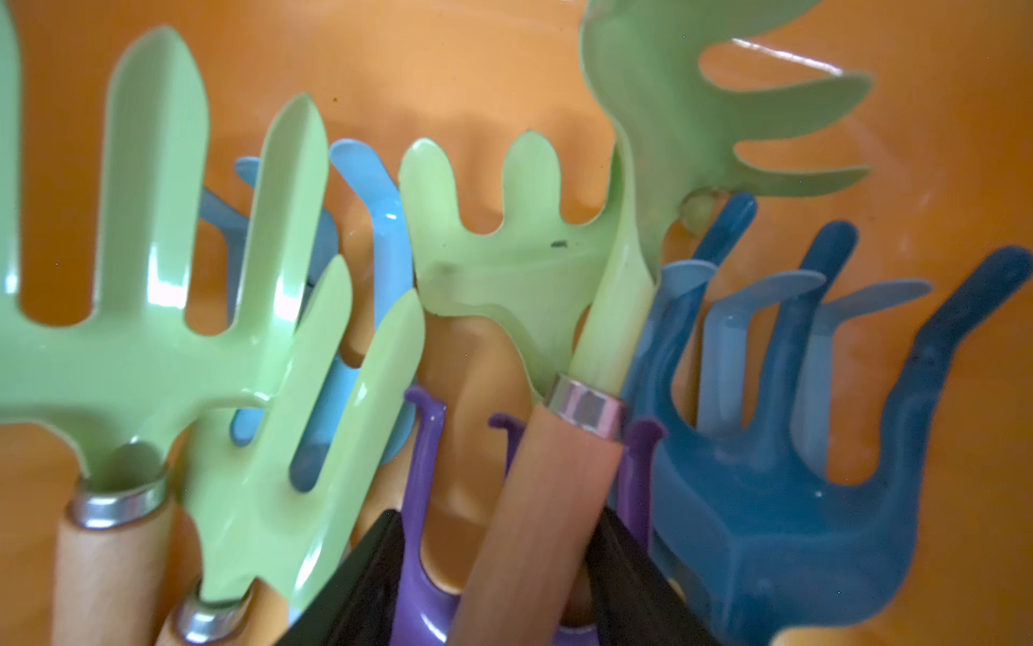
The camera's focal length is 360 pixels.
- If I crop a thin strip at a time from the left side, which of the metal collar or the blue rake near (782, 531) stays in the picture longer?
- The blue rake.
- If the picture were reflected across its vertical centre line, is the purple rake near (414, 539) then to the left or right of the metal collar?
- Right.
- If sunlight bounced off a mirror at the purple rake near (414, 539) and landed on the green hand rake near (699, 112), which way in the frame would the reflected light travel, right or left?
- Right.
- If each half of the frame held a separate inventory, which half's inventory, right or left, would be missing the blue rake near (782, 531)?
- Left.
